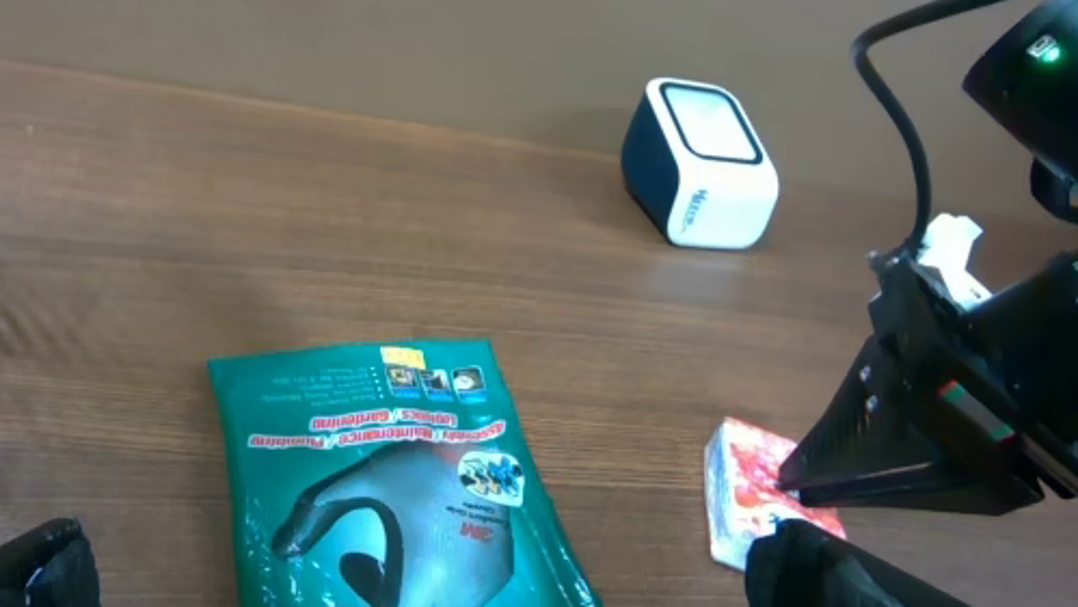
**Let me know whether the white barcode scanner exceeds 20 centimeters in width.**
no

